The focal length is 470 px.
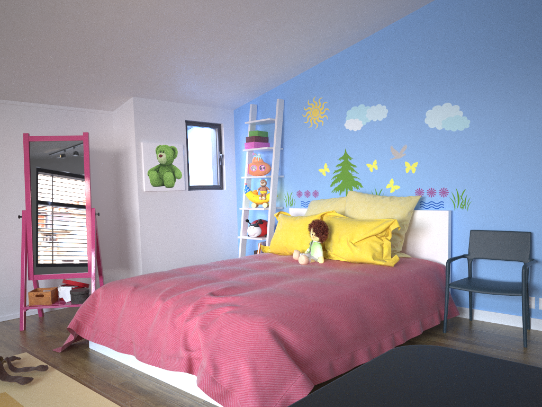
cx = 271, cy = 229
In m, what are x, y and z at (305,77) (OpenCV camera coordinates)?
(0.32, -1.40, 4.34)

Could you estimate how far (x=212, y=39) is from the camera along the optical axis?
3.40 meters

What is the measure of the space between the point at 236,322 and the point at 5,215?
8.57ft

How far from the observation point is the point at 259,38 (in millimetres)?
3530

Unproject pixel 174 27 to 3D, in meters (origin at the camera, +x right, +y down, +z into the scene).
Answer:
(-0.64, -1.35, 3.14)

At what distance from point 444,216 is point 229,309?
6.49 feet

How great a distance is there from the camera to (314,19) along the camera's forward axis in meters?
3.41

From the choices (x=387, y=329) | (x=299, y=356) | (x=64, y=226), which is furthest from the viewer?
(x=64, y=226)

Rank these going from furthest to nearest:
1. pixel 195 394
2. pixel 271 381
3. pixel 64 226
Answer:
pixel 64 226
pixel 195 394
pixel 271 381

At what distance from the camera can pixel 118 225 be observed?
4.49 meters

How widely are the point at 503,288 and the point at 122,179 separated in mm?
3299

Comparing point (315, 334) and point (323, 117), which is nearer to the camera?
point (315, 334)

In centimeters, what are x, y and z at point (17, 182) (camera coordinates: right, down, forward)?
(-207, -38, 381)

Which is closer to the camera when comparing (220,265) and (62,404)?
(62,404)

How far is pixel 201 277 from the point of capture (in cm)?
293

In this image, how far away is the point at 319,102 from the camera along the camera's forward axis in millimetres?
4258

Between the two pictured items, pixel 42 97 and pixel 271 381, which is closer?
pixel 271 381

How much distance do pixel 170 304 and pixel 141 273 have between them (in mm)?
1896

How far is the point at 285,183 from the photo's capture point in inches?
182

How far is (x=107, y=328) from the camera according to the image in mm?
2758

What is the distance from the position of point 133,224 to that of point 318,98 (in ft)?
6.73

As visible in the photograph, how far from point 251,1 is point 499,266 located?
2481mm

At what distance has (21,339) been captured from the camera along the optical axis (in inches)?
130
